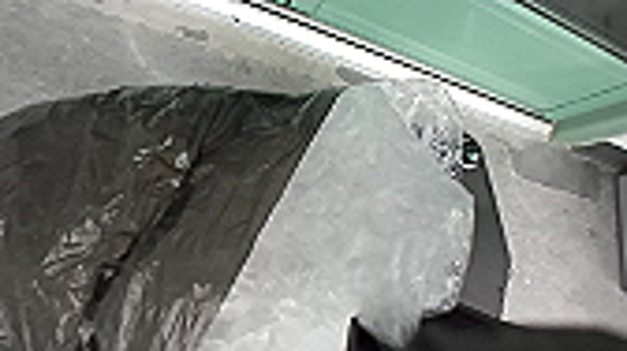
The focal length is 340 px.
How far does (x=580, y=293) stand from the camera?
1025mm

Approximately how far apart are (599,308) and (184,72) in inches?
52.94

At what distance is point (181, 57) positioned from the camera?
685 millimetres

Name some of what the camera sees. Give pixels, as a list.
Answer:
- trash bag (139, 207)

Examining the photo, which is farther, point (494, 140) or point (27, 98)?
point (494, 140)

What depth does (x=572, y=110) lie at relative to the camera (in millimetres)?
1055

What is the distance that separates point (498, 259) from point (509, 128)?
24.03 inches

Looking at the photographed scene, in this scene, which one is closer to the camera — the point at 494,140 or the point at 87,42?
the point at 87,42

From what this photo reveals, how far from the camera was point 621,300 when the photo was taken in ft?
3.642

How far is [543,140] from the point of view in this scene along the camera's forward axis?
1.110 meters

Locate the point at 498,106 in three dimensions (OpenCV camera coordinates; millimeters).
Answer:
(571, -214, 1044)

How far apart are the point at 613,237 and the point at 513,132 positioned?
514 mm

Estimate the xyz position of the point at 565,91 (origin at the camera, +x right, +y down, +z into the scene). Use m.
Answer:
(0.747, -0.250, 1.001)

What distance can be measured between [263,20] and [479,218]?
618mm

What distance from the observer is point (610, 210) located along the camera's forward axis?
115.6cm

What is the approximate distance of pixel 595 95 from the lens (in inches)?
39.36

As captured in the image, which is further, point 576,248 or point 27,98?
point 576,248

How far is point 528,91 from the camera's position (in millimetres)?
1024
